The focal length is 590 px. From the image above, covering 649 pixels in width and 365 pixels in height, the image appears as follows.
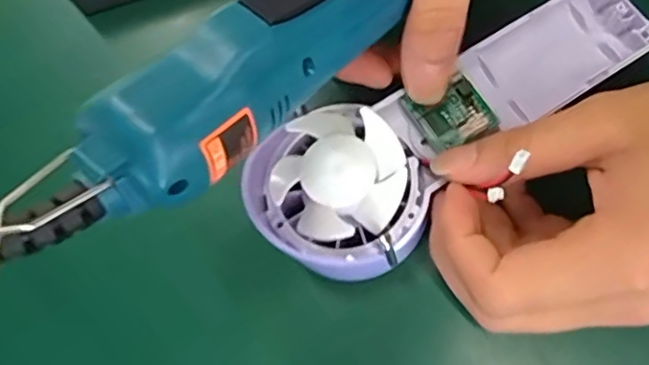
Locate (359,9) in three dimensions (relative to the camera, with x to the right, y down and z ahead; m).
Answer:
(0.012, -0.057, 0.190)

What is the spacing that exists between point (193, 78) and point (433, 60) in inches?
3.60

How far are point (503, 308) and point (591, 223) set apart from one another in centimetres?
3.8

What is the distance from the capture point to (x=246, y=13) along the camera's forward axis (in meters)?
0.163

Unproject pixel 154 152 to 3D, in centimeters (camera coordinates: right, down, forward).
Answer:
(-4.0, -0.8, 15.6)

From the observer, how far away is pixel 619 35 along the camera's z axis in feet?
0.772

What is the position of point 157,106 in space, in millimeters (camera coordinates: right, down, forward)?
(-40, -19, 156)

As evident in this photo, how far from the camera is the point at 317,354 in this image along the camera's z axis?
1.776ft

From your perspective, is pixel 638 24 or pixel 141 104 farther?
pixel 638 24

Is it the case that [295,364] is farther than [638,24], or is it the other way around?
[295,364]

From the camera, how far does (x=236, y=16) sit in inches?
6.42

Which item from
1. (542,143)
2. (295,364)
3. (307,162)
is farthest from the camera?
(295,364)

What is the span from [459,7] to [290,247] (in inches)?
4.17

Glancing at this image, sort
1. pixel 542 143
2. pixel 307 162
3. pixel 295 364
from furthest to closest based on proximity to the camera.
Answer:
pixel 295 364 → pixel 307 162 → pixel 542 143

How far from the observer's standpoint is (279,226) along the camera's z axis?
225 mm

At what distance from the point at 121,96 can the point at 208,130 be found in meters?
0.021

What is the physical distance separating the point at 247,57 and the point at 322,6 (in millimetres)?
32

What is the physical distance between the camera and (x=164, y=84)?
157mm

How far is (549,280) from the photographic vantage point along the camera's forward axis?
0.566ft

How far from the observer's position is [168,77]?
0.516 ft

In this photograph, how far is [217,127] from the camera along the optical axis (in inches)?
6.32

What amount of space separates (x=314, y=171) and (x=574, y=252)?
0.300 feet

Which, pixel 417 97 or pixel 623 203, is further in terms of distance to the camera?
pixel 417 97
